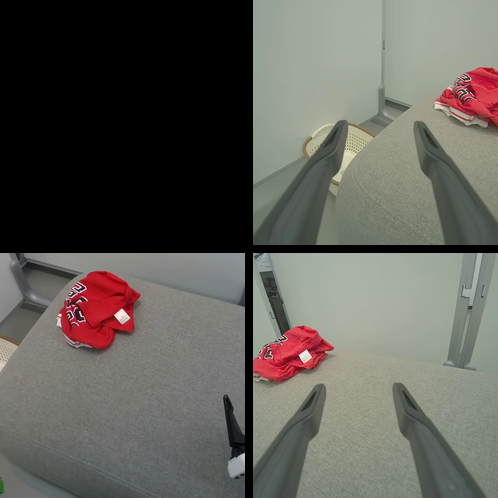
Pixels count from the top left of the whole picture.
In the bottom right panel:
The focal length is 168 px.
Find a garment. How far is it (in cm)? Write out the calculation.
Pixel: (288, 353)
Endpoints: (254, 379), (321, 337)
Apparent size = sqrt((321 - 254)^2 + (379 - 337)^2) = 79 px
Real size: about 19.4 cm
Depth = focal length * real size / apparent size = 168 * 19.4 / 79 = 41.3 cm
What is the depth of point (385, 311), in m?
0.692
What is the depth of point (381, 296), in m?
0.672
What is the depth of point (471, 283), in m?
0.493
